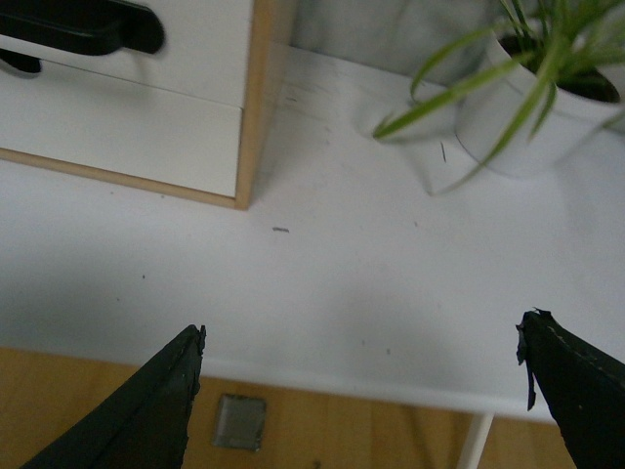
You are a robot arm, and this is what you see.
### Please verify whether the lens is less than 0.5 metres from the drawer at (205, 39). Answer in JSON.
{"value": true}

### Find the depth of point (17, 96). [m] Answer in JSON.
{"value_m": 0.295}

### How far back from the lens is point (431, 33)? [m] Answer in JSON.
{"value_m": 0.538}

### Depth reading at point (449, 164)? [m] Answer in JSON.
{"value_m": 0.499}

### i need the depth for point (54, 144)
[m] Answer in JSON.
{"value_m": 0.332}

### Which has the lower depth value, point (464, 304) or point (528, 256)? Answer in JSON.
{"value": "point (464, 304)"}

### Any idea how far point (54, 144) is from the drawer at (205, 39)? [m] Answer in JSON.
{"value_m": 0.185}

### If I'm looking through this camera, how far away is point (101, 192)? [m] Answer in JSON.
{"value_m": 0.357}

